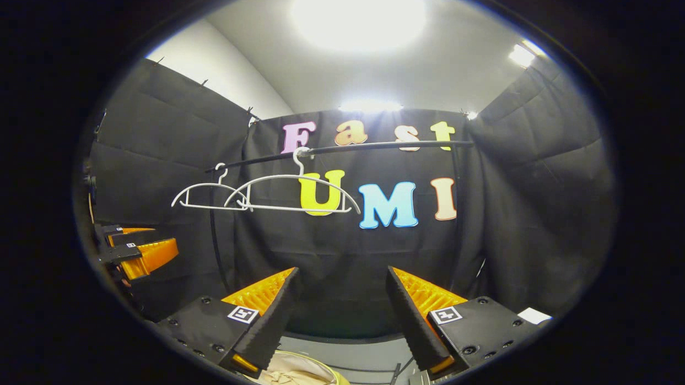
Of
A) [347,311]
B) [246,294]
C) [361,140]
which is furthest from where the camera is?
[361,140]

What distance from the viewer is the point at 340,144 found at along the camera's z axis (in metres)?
1.135

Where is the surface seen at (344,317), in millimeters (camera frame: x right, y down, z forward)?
(5, 810, 771)

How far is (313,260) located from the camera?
0.893 metres

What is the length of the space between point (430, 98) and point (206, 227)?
10.630 feet

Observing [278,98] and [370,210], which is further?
[278,98]

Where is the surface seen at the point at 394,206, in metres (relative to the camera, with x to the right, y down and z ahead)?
(0.294, 0.091, 0.956)

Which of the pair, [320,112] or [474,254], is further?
[320,112]

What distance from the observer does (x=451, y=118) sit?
3.516ft

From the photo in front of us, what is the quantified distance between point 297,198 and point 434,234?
2.769 feet

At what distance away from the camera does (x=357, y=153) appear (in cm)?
109.1

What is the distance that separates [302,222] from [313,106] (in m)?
2.621

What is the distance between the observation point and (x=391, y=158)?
1046 mm

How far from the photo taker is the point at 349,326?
0.757 m

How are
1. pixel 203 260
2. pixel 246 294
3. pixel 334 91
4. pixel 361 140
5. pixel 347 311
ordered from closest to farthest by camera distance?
pixel 246 294
pixel 203 260
pixel 347 311
pixel 361 140
pixel 334 91

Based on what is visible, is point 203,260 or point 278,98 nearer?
point 203,260

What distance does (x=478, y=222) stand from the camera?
31.47 inches

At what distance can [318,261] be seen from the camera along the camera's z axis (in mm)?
889

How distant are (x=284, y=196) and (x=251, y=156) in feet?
1.508

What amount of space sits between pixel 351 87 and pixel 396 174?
6.968ft

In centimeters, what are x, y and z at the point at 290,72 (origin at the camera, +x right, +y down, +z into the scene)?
(-77.1, -198.8, 192.0)

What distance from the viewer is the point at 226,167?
53.6 cm

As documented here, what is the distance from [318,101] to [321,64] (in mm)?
857
